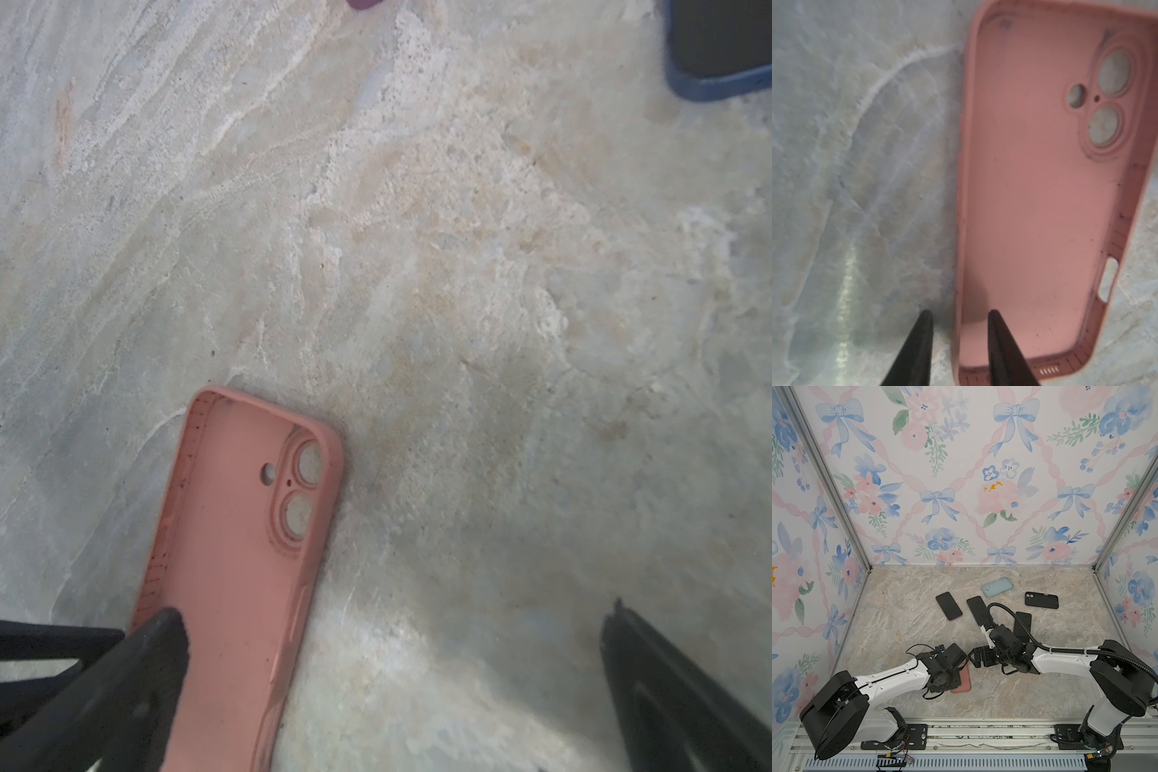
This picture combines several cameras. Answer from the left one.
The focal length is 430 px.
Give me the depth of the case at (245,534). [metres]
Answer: 0.165 m
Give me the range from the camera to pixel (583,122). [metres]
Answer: 0.127 m
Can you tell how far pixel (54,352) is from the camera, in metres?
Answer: 0.246 m
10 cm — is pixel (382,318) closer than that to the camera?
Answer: no
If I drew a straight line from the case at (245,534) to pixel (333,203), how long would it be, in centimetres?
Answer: 12.3 cm
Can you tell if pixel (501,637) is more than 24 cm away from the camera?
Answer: no
